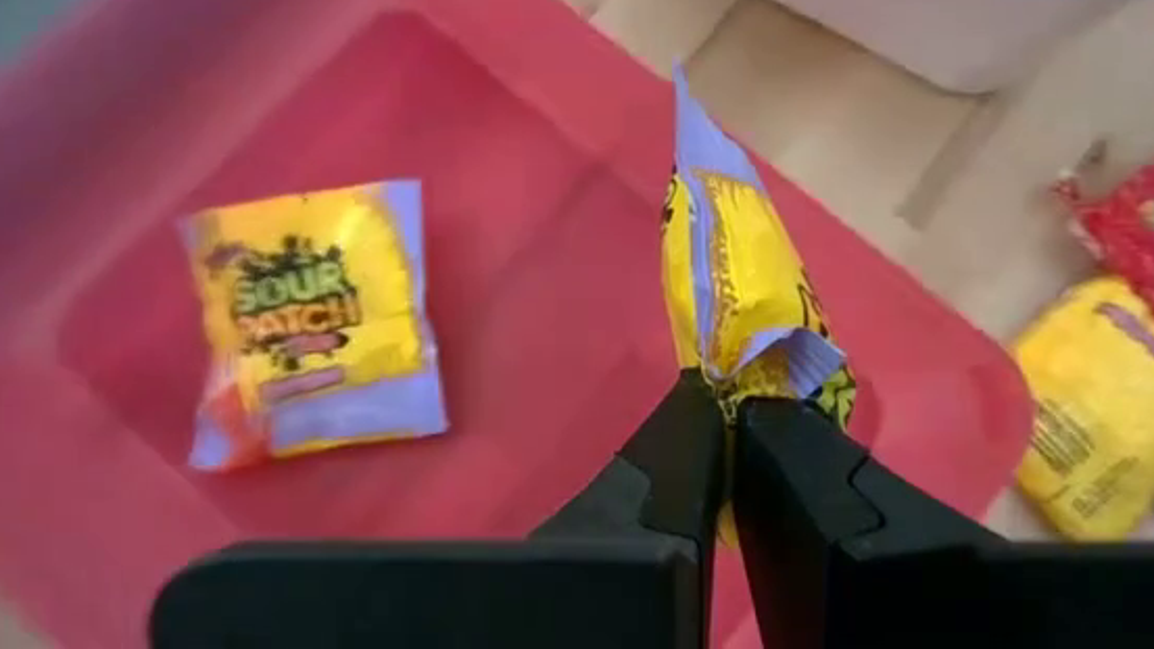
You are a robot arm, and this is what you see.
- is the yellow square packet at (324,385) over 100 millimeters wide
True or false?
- false
